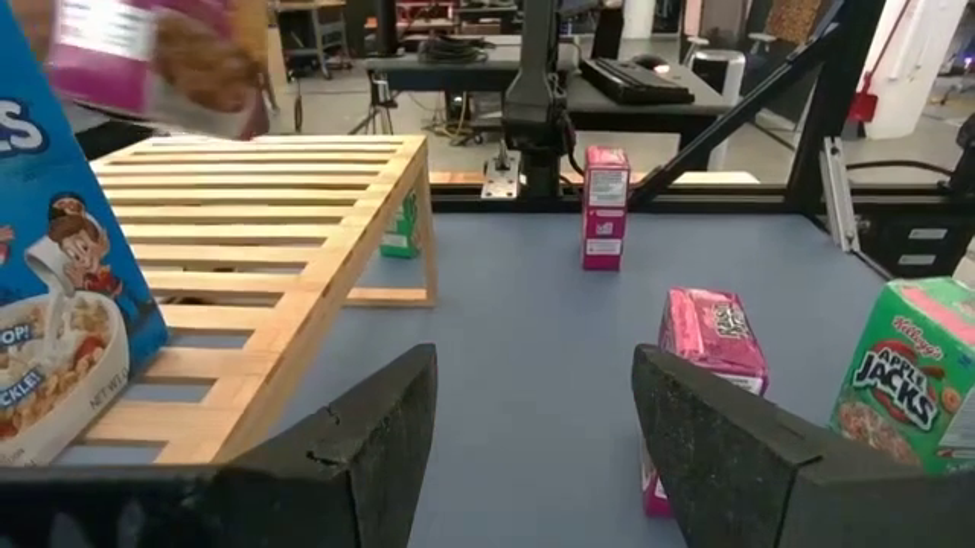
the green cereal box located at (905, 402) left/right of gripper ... Right
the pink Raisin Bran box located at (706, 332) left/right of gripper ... Right
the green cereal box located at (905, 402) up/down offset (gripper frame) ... 11 centimeters down
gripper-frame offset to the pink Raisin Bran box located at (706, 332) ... 10 centimeters to the right, 6 centimeters down, 14 centimeters forward
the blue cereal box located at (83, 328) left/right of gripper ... Left
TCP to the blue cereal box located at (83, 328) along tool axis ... 3 centimeters
